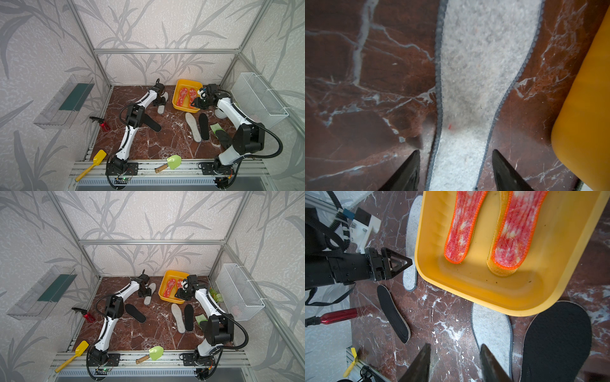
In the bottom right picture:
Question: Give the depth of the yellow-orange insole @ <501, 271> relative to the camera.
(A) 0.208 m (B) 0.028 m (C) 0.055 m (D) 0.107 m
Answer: A

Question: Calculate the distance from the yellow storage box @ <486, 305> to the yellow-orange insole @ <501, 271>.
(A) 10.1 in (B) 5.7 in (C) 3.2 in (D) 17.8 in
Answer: C

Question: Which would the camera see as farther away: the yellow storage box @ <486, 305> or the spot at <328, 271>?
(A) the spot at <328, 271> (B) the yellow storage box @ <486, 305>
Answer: A

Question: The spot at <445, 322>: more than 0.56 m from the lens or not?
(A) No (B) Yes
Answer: A

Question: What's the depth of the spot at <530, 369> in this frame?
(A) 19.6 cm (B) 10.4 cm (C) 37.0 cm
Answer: A

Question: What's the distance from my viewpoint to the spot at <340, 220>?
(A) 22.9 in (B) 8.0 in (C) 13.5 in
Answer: B

